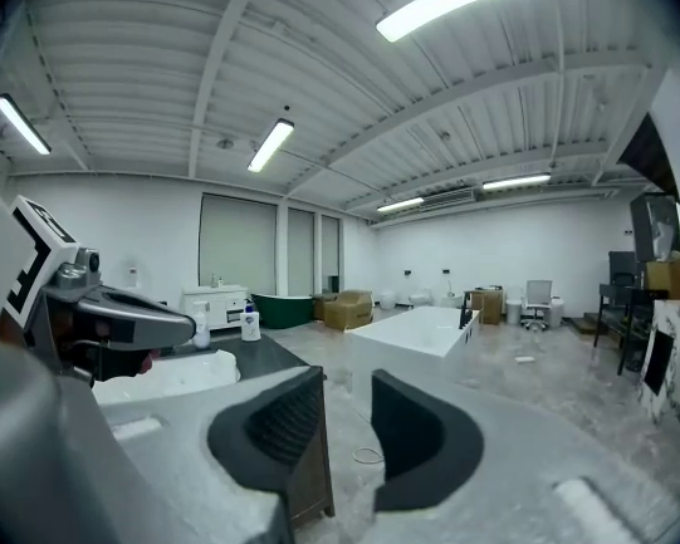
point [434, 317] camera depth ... 216 centimetres.
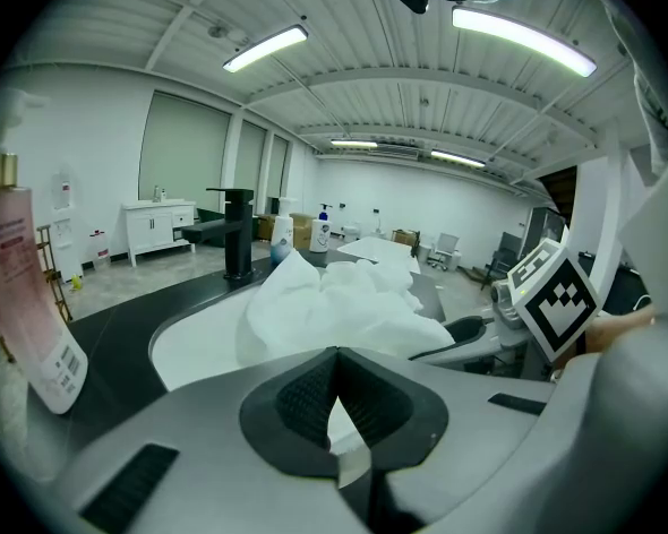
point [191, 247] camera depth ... 228 centimetres.
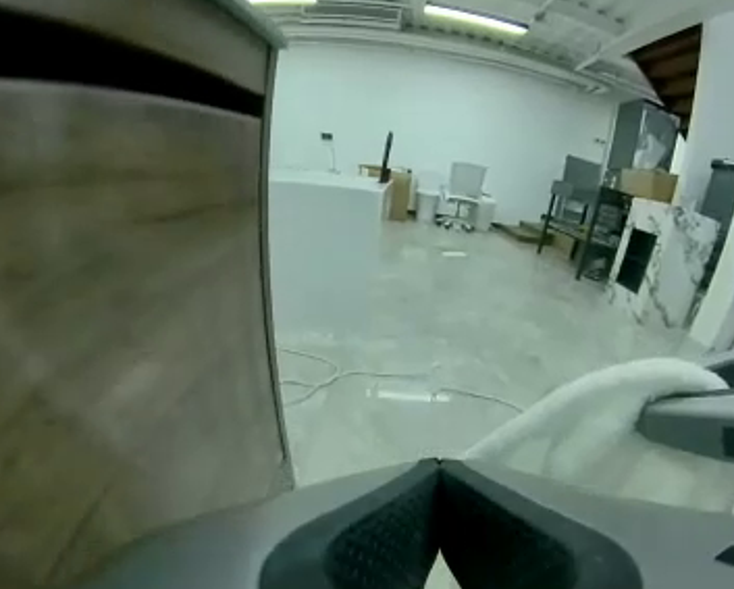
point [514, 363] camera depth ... 112 centimetres.
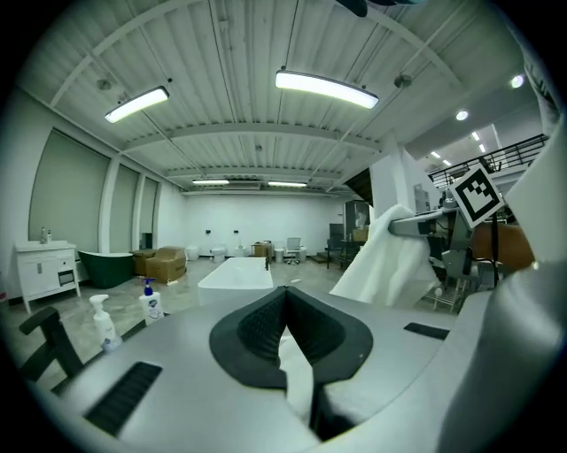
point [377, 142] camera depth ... 227 centimetres.
